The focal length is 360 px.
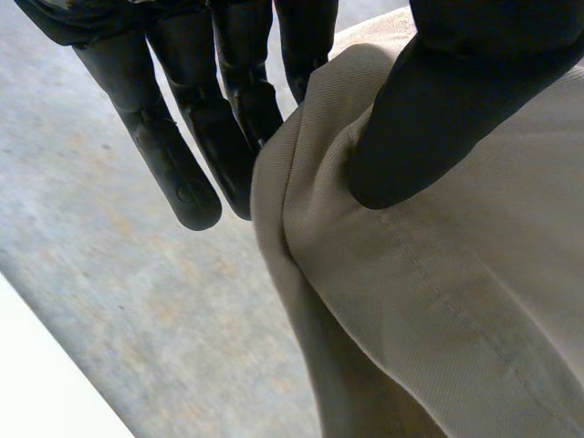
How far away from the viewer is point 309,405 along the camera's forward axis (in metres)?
0.703

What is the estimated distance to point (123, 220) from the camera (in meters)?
0.706

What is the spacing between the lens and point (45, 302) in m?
0.666

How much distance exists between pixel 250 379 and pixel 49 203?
52.1 centimetres

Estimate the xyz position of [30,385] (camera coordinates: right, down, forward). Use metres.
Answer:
(-0.412, 0.257, 0.558)

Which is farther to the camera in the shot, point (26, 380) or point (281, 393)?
point (281, 393)

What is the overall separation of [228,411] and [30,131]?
0.672m

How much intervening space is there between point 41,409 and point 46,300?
0.203 meters

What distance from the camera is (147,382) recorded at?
67.3 cm

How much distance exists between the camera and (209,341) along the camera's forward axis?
69.7 centimetres

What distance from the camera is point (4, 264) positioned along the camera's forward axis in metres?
0.666

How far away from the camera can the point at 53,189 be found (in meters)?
0.696

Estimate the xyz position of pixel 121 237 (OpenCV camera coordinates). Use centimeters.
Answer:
(-33.6, 3.1, 70.2)

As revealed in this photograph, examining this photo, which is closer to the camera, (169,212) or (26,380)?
(26,380)

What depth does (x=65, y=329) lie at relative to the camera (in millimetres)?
665

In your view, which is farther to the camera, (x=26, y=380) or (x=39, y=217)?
(x=39, y=217)

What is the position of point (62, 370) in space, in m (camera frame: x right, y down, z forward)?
(-0.404, 0.262, 0.623)

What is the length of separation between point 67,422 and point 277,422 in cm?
35.9

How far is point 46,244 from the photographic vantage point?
2.234 ft

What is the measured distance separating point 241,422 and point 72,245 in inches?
18.53

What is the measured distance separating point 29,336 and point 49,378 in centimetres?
8.4
